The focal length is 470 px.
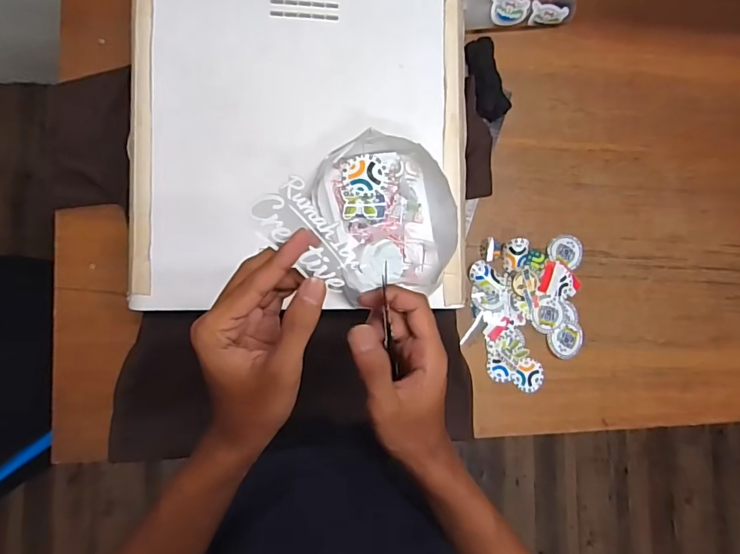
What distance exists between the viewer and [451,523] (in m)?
0.37

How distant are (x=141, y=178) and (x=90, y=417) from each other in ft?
1.24

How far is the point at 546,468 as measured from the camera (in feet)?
5.07

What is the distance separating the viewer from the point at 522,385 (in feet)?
2.45

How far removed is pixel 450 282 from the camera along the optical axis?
0.58 m

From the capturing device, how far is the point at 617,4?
848 mm

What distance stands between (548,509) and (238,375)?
62.11 inches

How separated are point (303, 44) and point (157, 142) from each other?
215mm

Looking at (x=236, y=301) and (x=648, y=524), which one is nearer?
(x=236, y=301)

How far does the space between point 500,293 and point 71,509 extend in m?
1.41

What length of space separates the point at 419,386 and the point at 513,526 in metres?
1.45

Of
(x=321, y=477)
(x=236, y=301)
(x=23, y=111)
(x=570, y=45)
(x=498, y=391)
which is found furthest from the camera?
(x=23, y=111)

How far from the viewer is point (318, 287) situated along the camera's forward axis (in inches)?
12.00

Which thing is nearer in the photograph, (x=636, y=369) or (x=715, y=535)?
(x=636, y=369)

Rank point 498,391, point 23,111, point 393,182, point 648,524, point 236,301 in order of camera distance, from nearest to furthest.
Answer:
point 236,301 < point 393,182 < point 498,391 < point 23,111 < point 648,524

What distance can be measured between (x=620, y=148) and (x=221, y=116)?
66.6 cm

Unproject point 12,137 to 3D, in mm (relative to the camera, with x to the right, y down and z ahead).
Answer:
(-1091, -423, 1455)

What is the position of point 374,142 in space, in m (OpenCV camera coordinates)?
(0.005, -0.154, 0.543)

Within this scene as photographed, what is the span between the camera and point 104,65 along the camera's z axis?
2.379ft

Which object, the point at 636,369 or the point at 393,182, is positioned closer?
the point at 393,182

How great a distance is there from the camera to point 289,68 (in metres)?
0.59

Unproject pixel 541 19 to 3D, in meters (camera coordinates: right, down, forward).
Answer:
(0.282, -0.422, 0.779)

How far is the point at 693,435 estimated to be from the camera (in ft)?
5.21
